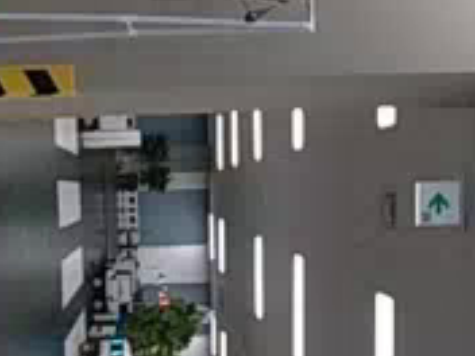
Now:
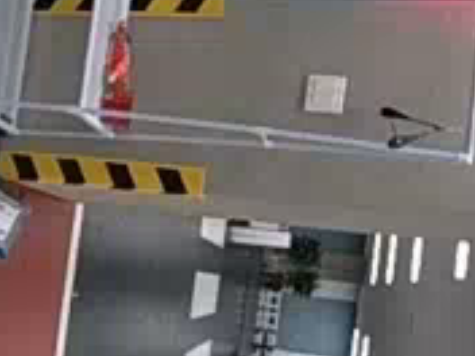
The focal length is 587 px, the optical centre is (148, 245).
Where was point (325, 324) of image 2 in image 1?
[182, 215]
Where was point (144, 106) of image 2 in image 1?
[2, 6]
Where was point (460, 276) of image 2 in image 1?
[298, 146]
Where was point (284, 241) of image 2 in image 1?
[135, 139]
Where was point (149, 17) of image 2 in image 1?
out of view
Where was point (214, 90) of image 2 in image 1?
out of view
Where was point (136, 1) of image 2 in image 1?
out of view
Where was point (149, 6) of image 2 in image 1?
out of view
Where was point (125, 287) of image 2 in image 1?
out of view
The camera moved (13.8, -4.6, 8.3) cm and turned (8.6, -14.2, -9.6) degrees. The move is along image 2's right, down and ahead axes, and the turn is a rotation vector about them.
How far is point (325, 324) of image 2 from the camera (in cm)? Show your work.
Match in image 1: (182, 215)
Lens distortion: small
Corrected for the turn = (182, 215) rotated by (-8.6, 14.2, 9.6) degrees = (331, 323)
Shift in x = 331 - 325 = 6 px, too small to triangulate
Depth ≈ 1407.1 cm
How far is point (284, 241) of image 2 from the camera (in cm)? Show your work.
Match in image 1: (135, 139)
Lens distortion: small
Corrected for the turn = (135, 139) rotated by (-8.6, 14.2, 9.6) degrees = (292, 238)
Shift in x = 292 - 284 = 8 px, too small to triangulate
Depth ≈ 896.1 cm
